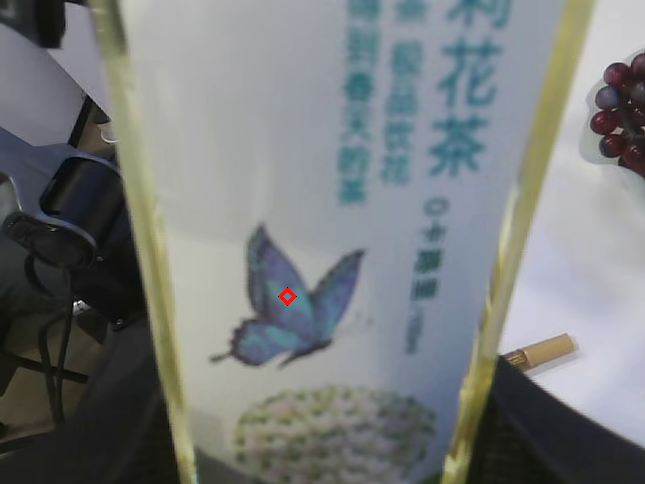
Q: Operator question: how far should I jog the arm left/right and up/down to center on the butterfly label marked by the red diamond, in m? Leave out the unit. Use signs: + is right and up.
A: [-0.005, +0.042]
